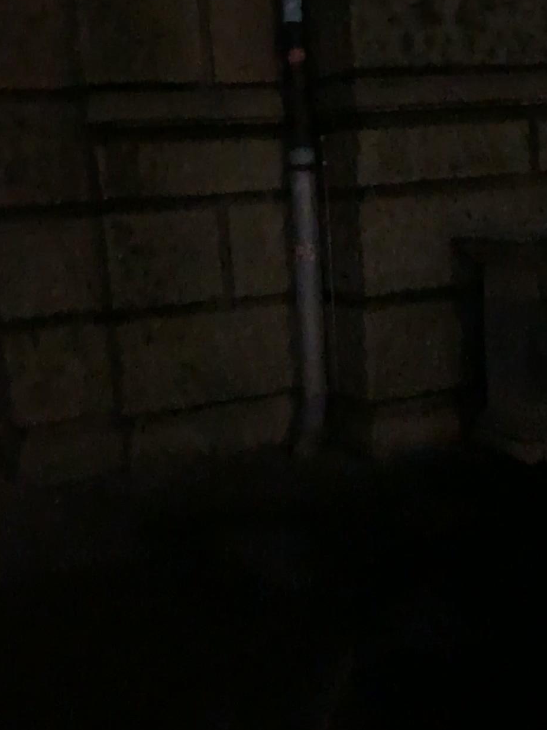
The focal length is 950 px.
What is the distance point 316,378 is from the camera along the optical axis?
4.82 meters

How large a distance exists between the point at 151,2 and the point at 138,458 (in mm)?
2133

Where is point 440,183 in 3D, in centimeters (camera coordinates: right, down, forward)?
(79, -87, 448)

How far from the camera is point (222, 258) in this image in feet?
15.2

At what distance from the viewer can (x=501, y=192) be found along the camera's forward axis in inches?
181

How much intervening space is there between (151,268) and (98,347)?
46 centimetres

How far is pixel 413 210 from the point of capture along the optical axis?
446cm

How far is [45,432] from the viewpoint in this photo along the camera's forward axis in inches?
182

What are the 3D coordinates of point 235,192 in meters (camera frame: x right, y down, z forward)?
(-0.18, -0.83, 4.59)

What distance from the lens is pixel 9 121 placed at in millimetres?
4288

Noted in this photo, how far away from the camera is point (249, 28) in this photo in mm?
4462

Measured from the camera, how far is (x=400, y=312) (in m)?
4.49

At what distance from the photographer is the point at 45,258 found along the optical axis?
4.43 metres

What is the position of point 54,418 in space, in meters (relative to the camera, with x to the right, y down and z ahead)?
(-1.05, 0.26, 4.60)
